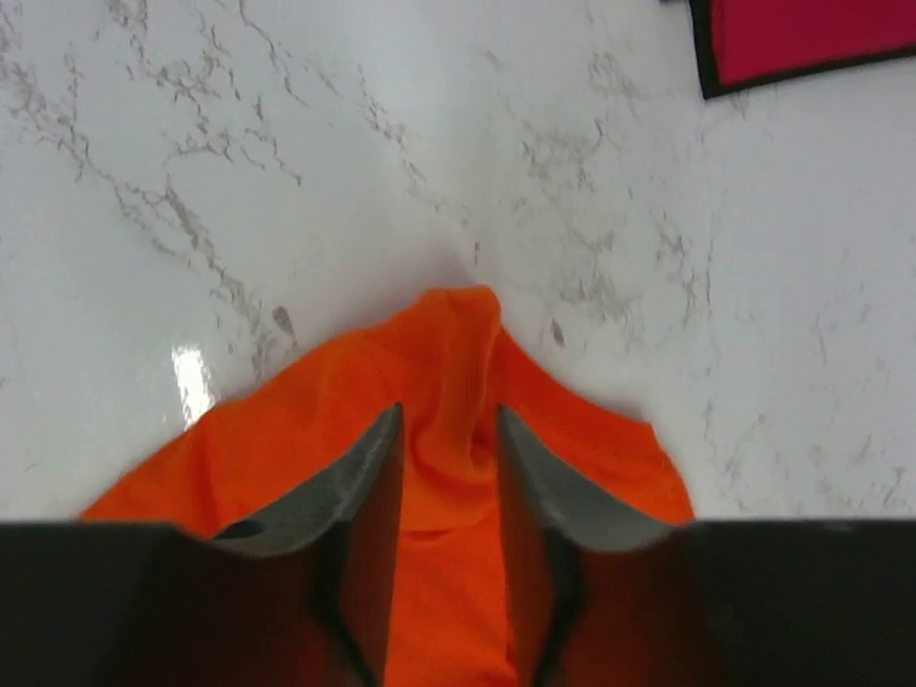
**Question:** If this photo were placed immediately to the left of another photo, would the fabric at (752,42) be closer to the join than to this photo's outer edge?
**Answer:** yes

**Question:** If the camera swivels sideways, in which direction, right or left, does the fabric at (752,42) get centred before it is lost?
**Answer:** right

